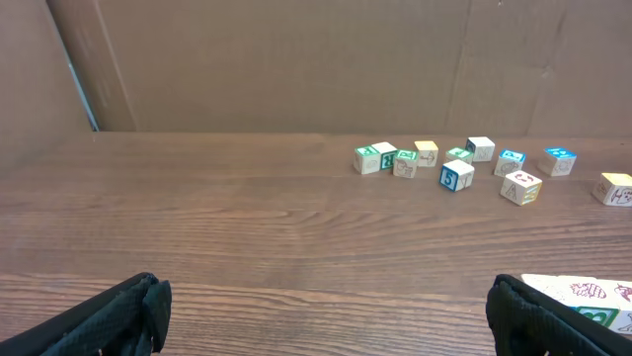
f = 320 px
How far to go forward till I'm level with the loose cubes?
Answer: Still 0.320 m.
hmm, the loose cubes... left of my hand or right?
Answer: right
